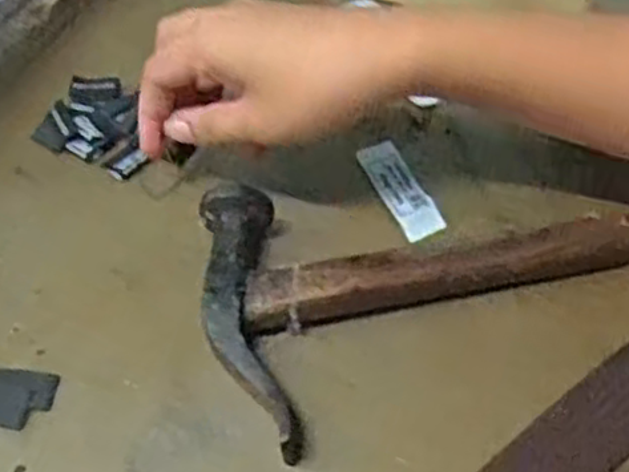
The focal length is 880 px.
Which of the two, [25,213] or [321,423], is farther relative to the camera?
[25,213]

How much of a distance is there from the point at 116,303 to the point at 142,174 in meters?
0.07

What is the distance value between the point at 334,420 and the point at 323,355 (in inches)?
1.17

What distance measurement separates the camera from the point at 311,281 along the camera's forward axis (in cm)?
36.6

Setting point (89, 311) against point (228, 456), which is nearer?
point (228, 456)

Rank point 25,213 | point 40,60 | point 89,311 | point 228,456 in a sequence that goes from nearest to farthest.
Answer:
point 228,456
point 89,311
point 25,213
point 40,60

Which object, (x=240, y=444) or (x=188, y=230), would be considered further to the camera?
(x=188, y=230)

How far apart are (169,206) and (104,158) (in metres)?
0.05

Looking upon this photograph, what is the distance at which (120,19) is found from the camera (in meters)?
0.52

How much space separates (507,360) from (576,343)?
30mm

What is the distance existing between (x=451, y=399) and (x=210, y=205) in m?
0.13

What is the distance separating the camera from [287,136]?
36.6 centimetres

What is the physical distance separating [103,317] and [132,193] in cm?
6.9

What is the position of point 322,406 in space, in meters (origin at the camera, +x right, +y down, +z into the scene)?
(0.004, 0.068, 0.354)

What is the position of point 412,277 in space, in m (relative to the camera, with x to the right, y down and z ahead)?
(0.041, 0.017, 0.364)

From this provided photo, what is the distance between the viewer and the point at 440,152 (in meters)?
0.43

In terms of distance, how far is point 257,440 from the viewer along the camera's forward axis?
0.35 meters

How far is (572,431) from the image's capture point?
0.34 metres

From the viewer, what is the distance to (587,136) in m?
0.35

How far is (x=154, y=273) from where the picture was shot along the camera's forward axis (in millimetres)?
406

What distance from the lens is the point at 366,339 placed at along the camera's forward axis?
371 millimetres

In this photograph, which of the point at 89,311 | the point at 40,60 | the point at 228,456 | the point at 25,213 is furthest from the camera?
the point at 40,60

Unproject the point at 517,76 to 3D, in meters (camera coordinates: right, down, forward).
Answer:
(0.080, -0.063, 0.338)
